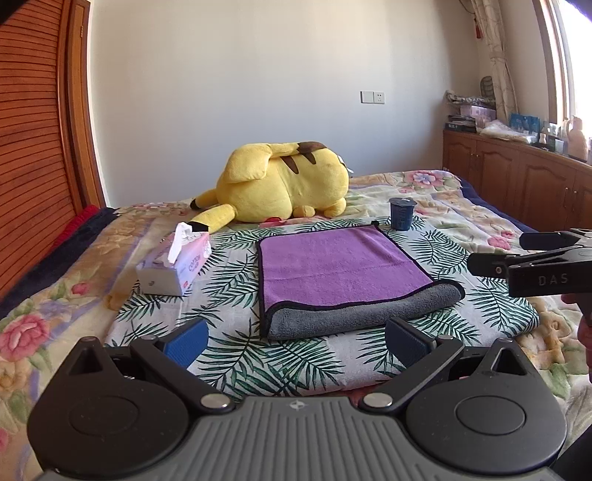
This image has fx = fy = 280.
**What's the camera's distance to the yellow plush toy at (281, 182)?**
71.5 cm.

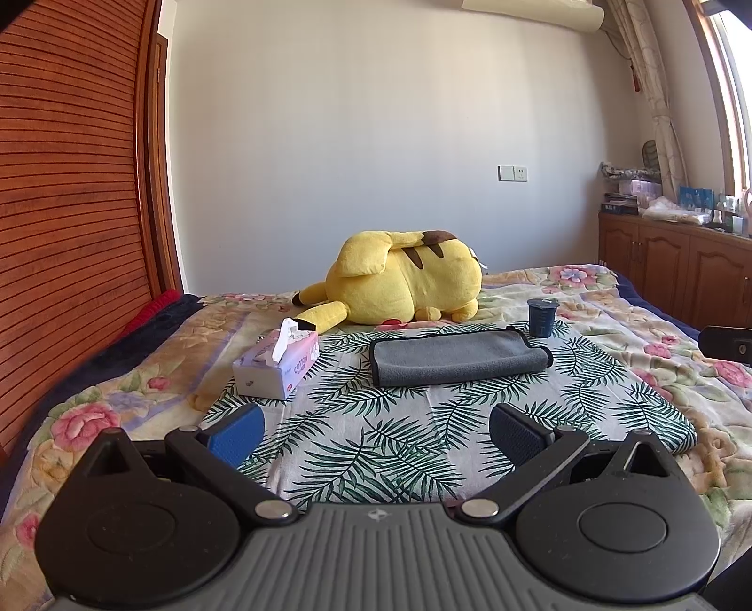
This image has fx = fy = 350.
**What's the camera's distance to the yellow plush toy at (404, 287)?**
79.2 cm.

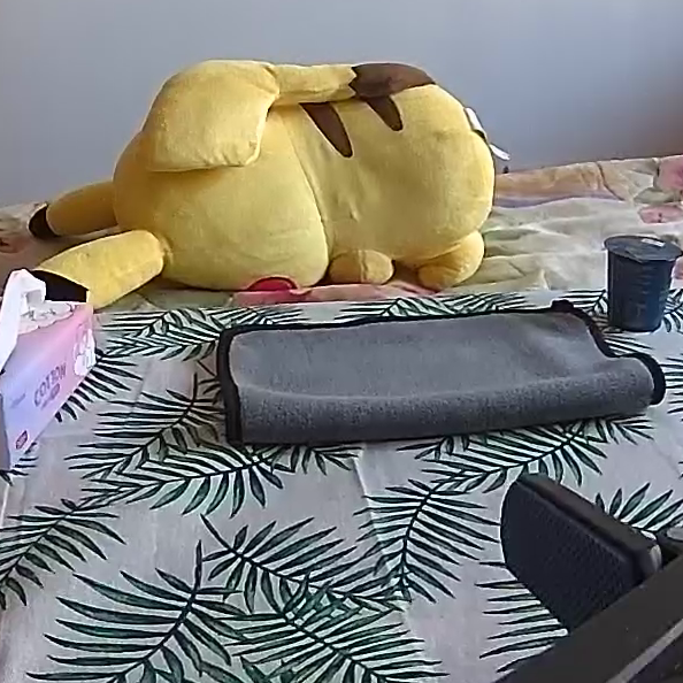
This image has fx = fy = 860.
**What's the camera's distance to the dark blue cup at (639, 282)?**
61.5 cm.

